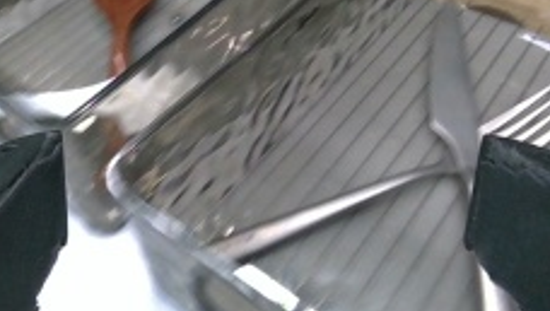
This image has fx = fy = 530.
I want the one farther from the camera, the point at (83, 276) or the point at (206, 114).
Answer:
point at (83, 276)
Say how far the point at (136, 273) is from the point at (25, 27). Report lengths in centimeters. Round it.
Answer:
18
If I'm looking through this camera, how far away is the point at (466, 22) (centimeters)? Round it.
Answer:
31
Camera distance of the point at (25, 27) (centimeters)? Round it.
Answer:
30
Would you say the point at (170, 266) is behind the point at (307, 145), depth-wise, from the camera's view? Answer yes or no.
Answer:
no
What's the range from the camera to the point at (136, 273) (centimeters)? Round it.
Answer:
21
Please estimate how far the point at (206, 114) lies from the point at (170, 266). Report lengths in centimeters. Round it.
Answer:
5
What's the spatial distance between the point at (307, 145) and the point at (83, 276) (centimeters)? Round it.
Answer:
12
